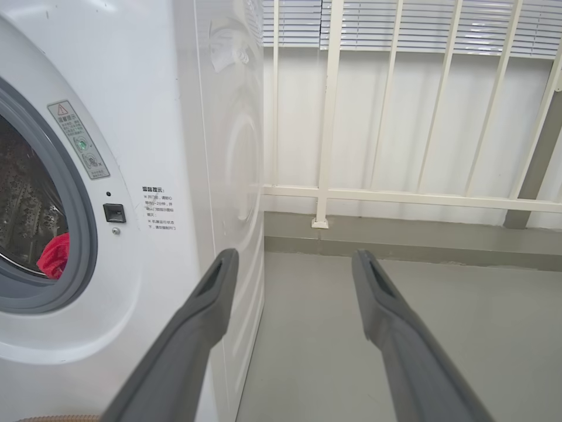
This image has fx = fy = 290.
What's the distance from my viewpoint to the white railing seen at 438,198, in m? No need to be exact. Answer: Approx. 1.24 m.
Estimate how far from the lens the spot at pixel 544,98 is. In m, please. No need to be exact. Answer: Approx. 1.09 m.
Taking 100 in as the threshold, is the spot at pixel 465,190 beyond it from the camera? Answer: No.
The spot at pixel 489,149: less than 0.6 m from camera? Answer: No.
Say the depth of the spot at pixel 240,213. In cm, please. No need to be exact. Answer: Approx. 51 cm.
